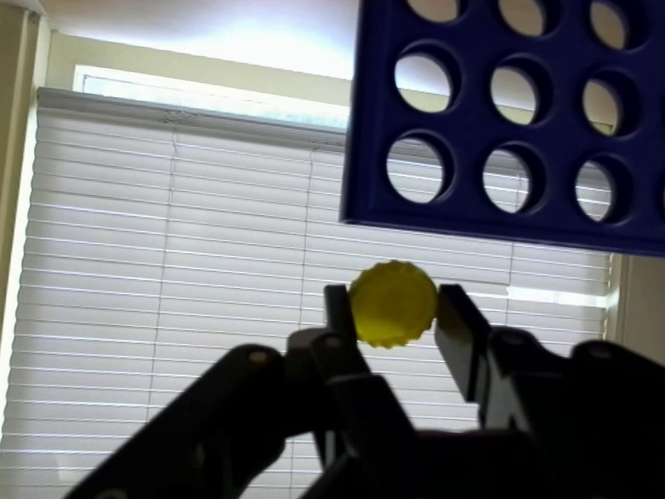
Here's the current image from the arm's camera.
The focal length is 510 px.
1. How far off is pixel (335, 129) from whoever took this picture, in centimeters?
Relative to the camera, pixel (335, 129) sits at a depth of 74.4 cm.
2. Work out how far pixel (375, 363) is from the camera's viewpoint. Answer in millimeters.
Along the camera's viewing axis, pixel (375, 363) is 742 mm out.
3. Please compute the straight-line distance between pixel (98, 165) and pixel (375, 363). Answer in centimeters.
The estimated distance from pixel (375, 363) to pixel (98, 165) is 47.1 cm.
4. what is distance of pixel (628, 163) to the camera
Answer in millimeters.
In camera coordinates, pixel (628, 163) has a depth of 193 mm.
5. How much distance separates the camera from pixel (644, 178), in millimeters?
From where the picture was taken, pixel (644, 178) is about 194 mm away.
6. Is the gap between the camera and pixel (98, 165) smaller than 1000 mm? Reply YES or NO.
YES
